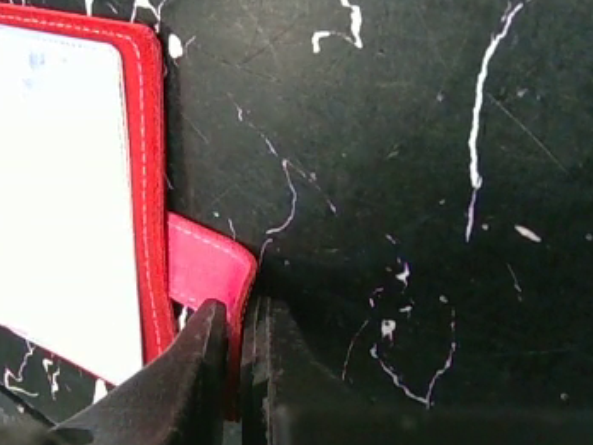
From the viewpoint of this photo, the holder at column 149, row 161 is 14.8 centimetres away.
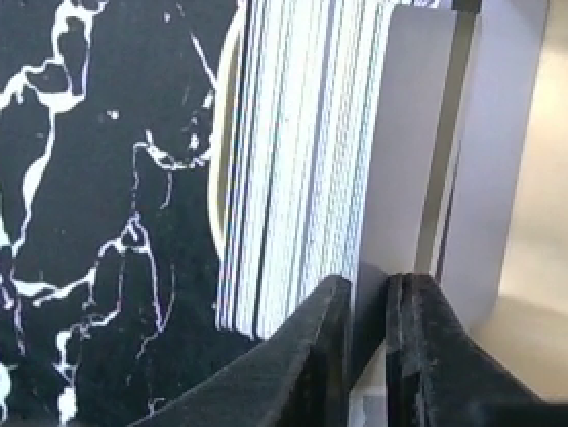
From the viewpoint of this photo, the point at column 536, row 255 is 20.6 centimetres away.
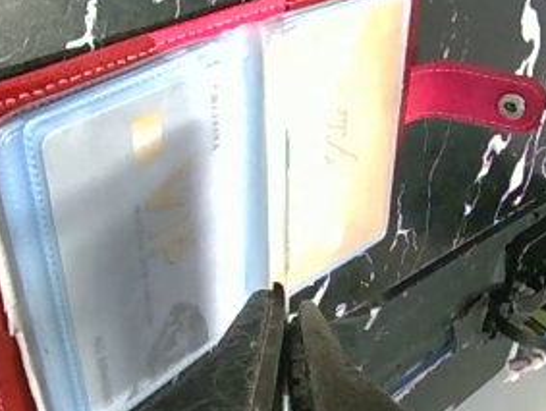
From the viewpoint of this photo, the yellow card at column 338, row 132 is 22.7 centimetres away.
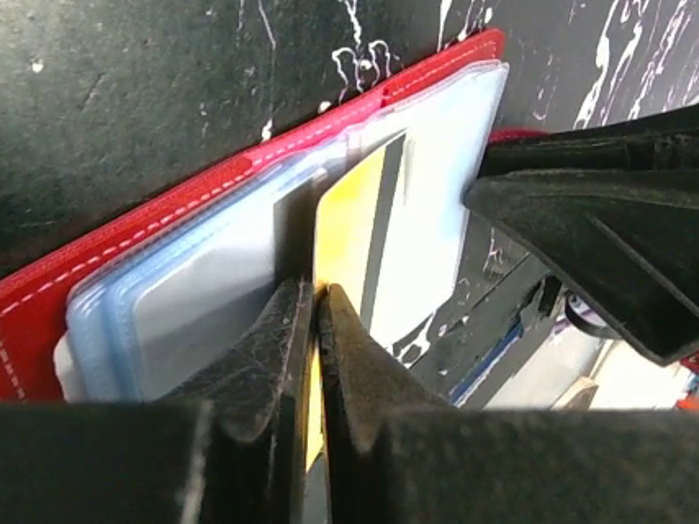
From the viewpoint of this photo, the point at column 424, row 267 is 21.5 centimetres away.
